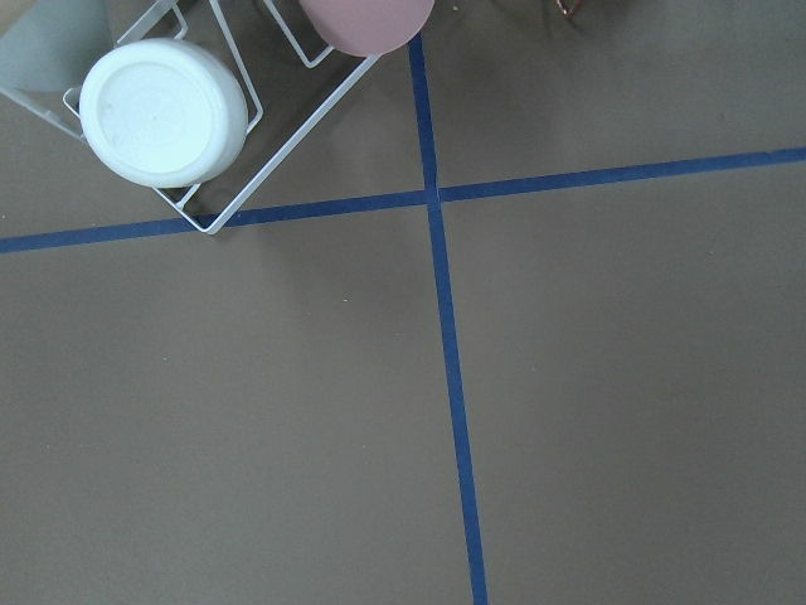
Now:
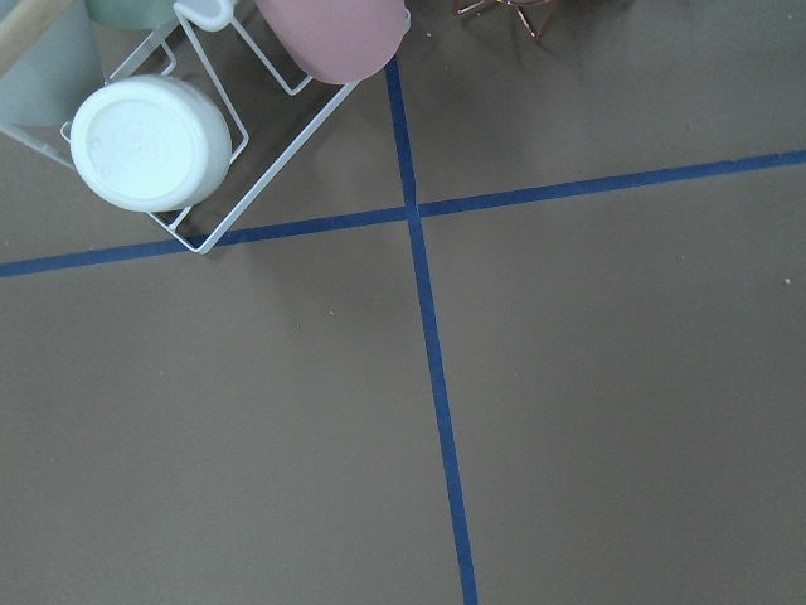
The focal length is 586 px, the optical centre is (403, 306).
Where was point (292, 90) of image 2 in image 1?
[311, 61]
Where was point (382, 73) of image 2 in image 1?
[405, 47]
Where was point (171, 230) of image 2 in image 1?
[179, 208]
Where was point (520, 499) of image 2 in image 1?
[536, 498]
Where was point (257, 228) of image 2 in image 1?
[268, 209]
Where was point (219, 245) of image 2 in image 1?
[228, 225]
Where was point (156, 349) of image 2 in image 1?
[160, 333]
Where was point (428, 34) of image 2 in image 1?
[455, 8]
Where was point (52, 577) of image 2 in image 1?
[47, 568]
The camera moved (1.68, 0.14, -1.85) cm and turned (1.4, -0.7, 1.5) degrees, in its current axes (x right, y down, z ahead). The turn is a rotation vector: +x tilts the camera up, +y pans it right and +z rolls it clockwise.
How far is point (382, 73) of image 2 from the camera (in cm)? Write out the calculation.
Same point in image 1: (405, 47)
Lens distortion: small
Without the rotation = (405, 47) rotated by (-1.4, 0.7, -1.5) degrees = (406, 64)
Shift in x = 406 - 382 = 24 px
Pixels from centre = 406 - 403 = 3 px
Depth = (focal length × move right - pixels from centre × move ahead) / shift = (586 × 1.68 - 3 × (-1.85)) / 24 = (984.48 - (-5.55)) / 24 = 990.03 / 24 = 41.3 cm
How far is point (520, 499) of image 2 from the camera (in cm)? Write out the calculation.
Same point in image 1: (536, 498)
Lens distortion: small
Without the rotation = (536, 498) rotated by (-1.4, 0.7, -1.5) degrees = (550, 511)
Shift in x = 550 - 520 = 30 px
Pixels from centre = 550 - 403 = 147 px
Depth = (focal length × move right - pixels from centre × move ahead) / shift = (586 × 1.68 - 147 × (-1.85)) / 30 = (984.48 - (-271.95)) / 30 = 1256.43 / 30 = 41.9 cm
